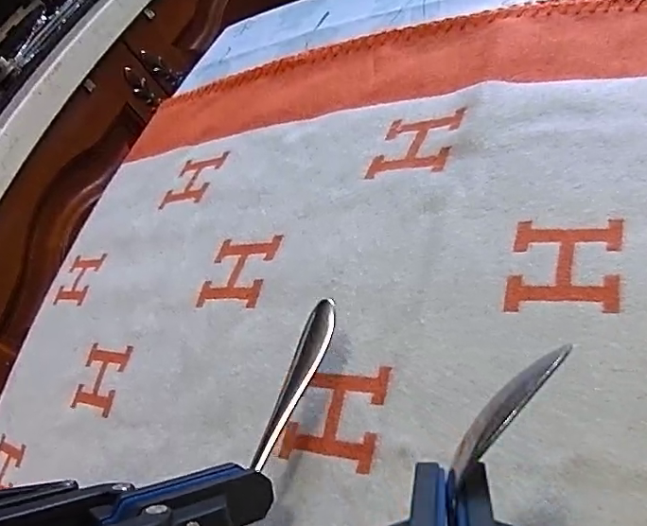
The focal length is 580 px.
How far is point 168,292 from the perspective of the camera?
1.117ft

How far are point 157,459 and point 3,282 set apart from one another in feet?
1.095

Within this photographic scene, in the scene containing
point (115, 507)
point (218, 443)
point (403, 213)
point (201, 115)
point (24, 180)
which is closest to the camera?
point (115, 507)

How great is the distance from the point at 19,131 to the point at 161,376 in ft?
1.130

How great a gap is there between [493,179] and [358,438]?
132 millimetres

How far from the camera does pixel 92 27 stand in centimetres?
56.4

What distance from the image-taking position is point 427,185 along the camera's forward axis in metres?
0.278

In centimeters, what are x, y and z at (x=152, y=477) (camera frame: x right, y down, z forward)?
(-8.8, 10.1, 26.3)

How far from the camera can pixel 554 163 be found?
247 mm

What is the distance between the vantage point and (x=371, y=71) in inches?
14.64

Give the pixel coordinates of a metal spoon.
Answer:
(510, 401)

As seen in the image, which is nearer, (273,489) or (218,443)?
(273,489)

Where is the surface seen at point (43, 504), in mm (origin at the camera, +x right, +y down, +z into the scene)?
(-99, 76, 168)

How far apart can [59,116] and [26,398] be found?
1.008ft

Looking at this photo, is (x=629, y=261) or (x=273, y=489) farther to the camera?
(x=273, y=489)

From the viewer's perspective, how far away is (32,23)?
736 mm

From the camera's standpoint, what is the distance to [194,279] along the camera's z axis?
1.096ft

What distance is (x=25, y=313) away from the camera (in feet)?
1.706
